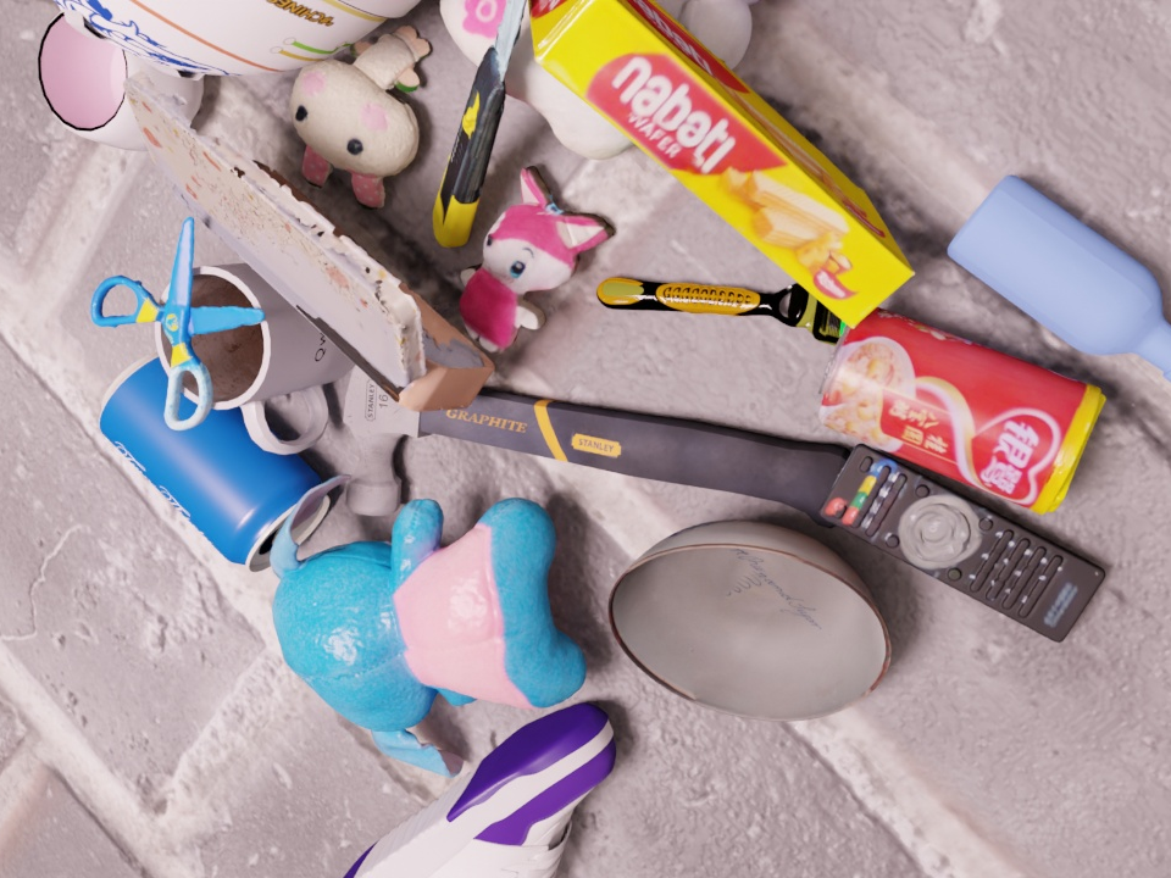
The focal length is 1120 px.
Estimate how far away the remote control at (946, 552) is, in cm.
58.2
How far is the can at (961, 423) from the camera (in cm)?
55.7
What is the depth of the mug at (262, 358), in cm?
69.1
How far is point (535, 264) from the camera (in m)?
0.606
